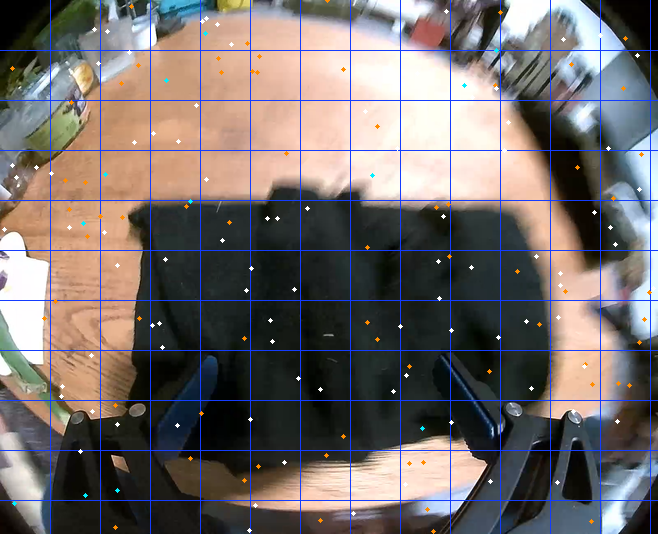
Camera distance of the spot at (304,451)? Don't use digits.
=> thirteen centimetres
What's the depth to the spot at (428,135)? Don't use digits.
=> twenty-four centimetres
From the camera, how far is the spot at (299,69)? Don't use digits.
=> twenty-four centimetres
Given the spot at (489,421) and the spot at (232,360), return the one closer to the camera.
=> the spot at (489,421)
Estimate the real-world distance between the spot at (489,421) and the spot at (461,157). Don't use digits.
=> twenty-nine centimetres
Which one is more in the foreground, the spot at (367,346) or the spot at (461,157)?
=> the spot at (367,346)
